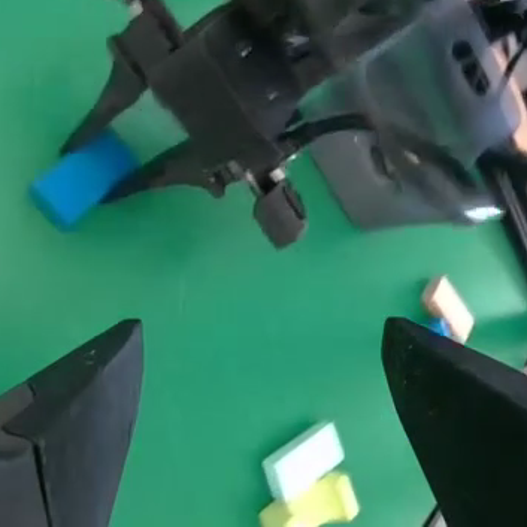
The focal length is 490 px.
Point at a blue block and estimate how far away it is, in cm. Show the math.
Position in the image: (69, 190)
Opposite edges: (45, 211), (122, 143)
Size in pixels = √((122 − 45)² + (211 − 143)²) = 103 px
Real size ≈ 5.9 cm
Distance from the camera = focal length × real size / size in pixels = 490 × 5.9 / 103 = 28.1 cm
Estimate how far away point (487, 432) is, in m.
0.070
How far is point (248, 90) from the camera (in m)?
0.203
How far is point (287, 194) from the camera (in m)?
0.252
